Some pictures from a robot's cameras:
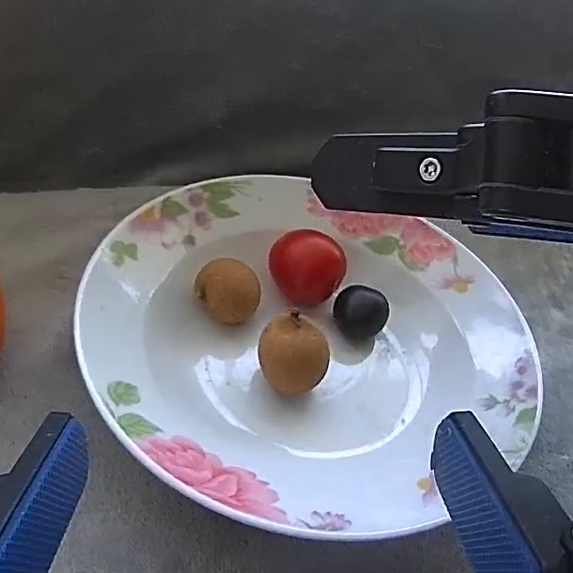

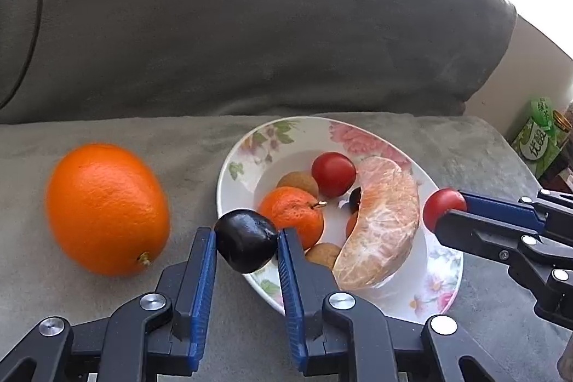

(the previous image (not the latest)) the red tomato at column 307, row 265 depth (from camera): 23.9 cm
